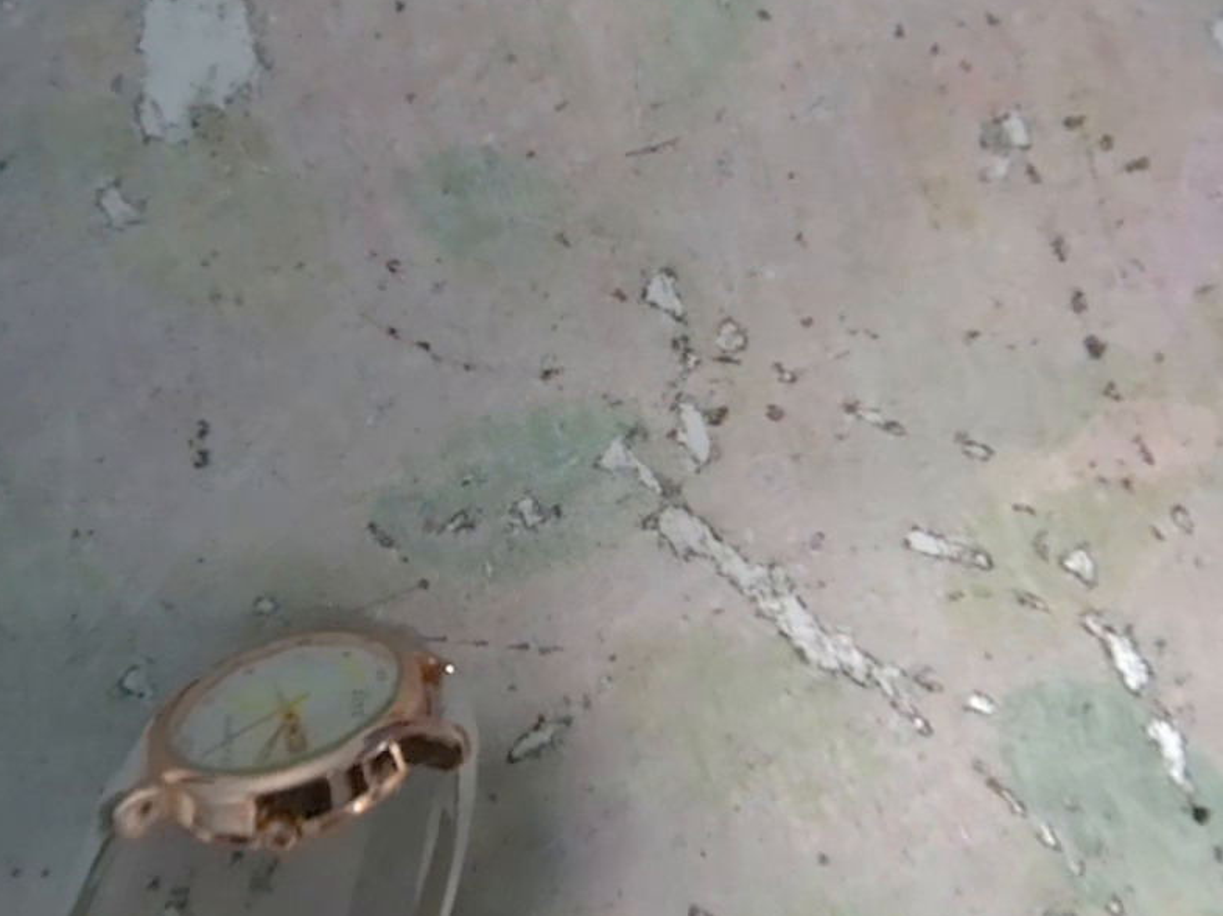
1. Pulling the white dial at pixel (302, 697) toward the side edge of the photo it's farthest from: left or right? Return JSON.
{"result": "right"}
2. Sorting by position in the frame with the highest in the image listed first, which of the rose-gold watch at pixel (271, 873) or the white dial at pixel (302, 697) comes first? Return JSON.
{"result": "the white dial"}
